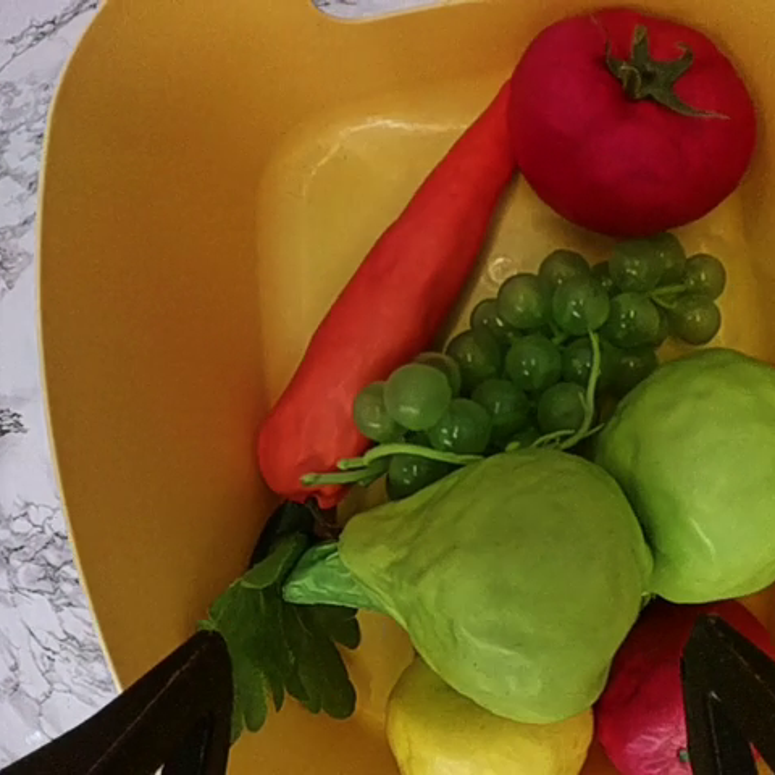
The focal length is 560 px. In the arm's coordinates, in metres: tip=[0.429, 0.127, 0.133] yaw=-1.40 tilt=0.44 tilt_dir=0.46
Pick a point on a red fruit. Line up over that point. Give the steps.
Red fruit: at (630, 165)
Spot straight below the gripper: (462, 627)
Offset right in the picture: about 0.044 m
Offset up in the picture: about 0.109 m
Picture right, in the arm's axes = (cos(yaw), sin(yaw)) = (cos(-1.40), sin(-1.40)) = (0.170, -0.985)
Picture up, in the arm's axes = (-sin(yaw), cos(yaw)) = (0.985, 0.170)
Move = offset right * picture right + offset up * picture up = 0.044 * (0.170, -0.985) + 0.109 * (0.985, 0.170) = (0.115, -0.025) m
New position = tip + move = (0.429, 0.127) + (0.115, -0.025) = (0.544, 0.102) m
Distance to move = sqrt(0.115^2 + (-0.025)^2) = 0.118 m
Lined up before moving (within 0.02 m)? 0.118 >= 0.02, so no
